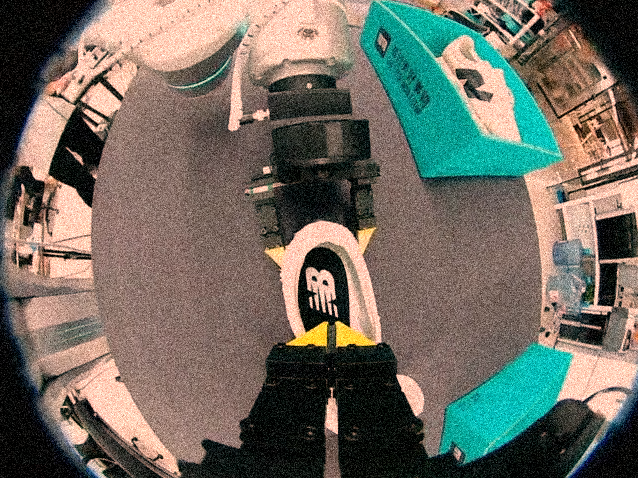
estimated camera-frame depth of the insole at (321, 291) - 9 inches
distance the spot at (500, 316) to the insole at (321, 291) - 14 inches
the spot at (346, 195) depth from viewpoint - 11 inches
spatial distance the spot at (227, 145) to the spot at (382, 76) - 12 inches
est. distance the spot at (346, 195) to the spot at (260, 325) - 8 inches
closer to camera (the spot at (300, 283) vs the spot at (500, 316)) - The spot at (300, 283)
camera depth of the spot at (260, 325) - 10 inches
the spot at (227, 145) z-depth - 11 inches
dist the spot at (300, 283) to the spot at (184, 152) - 11 inches
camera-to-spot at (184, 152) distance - 11 inches
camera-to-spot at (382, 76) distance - 11 inches
